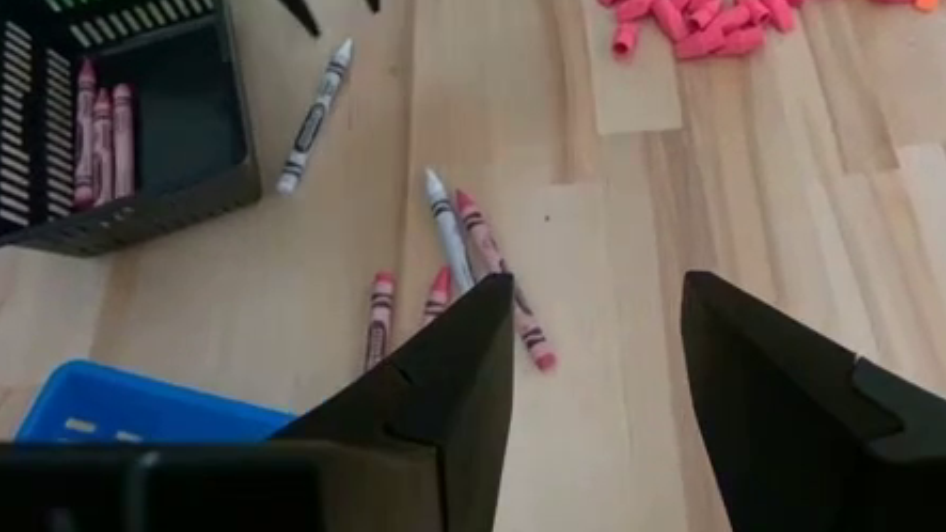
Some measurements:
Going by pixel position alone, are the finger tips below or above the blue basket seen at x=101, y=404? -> above
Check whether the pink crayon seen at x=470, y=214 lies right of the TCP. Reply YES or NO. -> NO
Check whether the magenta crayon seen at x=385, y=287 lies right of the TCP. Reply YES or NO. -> NO
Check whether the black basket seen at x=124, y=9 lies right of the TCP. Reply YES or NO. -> NO
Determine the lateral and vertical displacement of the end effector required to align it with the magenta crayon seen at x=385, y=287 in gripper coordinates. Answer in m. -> left by 0.077 m, down by 0.095 m
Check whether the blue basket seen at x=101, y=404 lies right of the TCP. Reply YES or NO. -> NO
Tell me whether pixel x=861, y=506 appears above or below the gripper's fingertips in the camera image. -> below
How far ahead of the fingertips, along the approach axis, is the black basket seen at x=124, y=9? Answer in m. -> ~0.280 m
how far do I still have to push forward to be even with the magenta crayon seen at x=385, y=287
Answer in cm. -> ~17.1 cm
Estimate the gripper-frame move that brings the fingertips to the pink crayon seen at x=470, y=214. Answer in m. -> left by 0.042 m, down by 0.071 m, forward by 0.196 m
